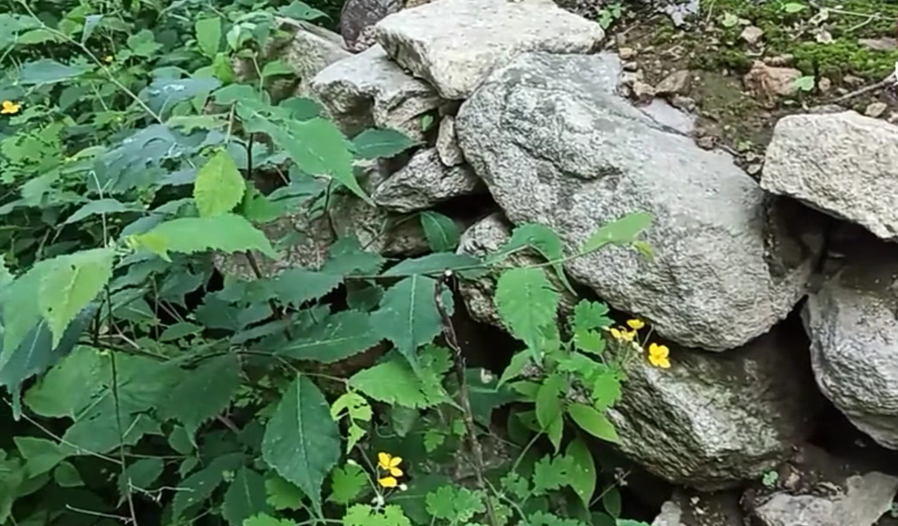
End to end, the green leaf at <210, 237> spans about 10.0 cm.
